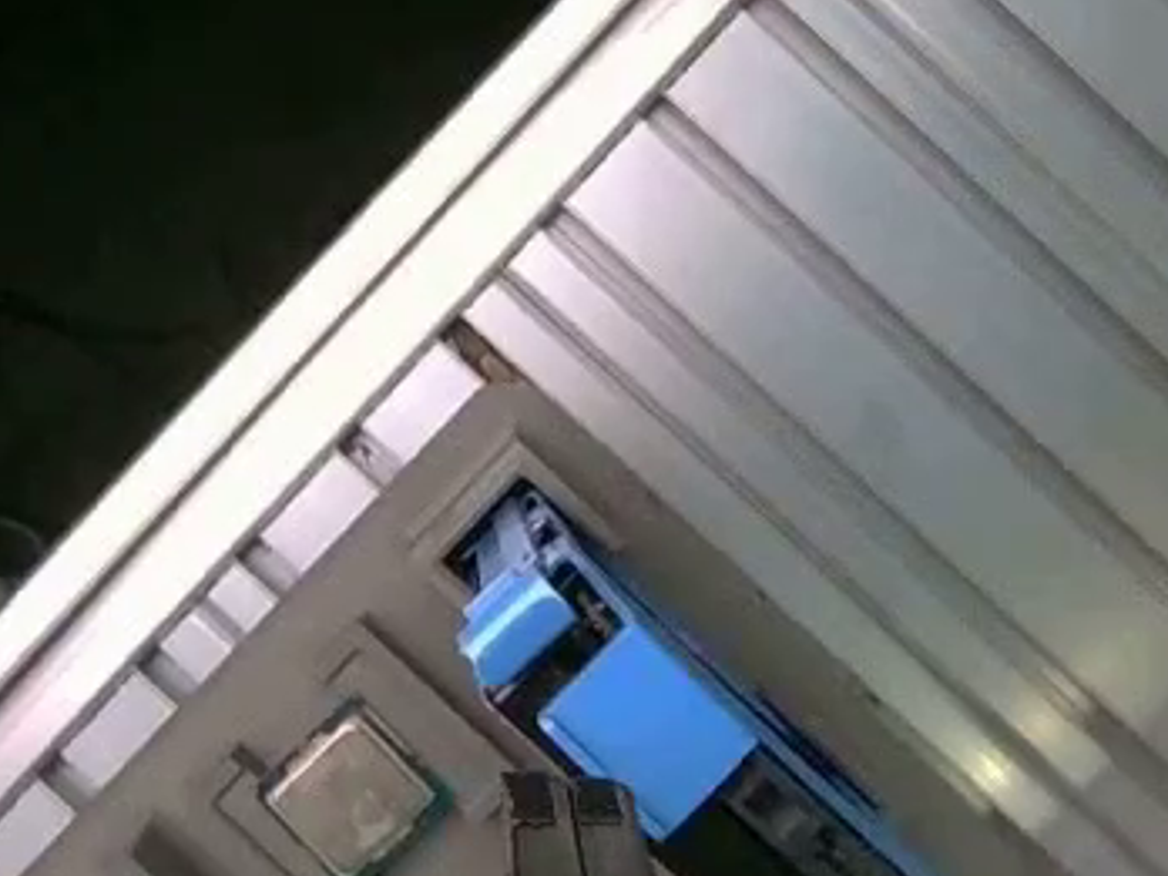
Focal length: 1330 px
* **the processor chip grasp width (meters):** 0.037
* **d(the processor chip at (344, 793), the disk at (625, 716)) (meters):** 0.161
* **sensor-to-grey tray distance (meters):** 0.344
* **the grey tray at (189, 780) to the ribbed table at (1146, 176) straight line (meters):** 0.299
